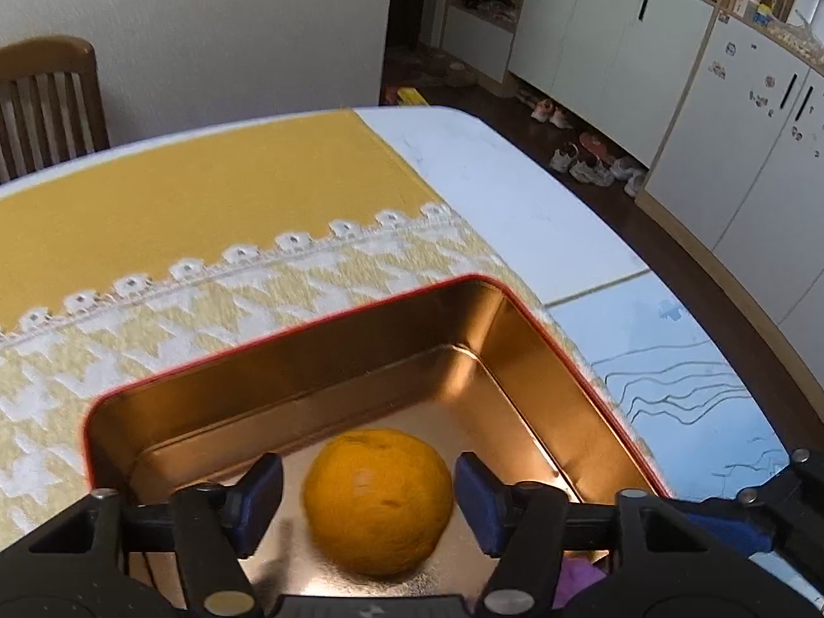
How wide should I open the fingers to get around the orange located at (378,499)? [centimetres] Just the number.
4.9
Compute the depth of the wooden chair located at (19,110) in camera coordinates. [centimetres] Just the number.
68.4
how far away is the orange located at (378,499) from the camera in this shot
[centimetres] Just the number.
14.2
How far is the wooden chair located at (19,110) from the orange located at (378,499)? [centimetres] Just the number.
105.1
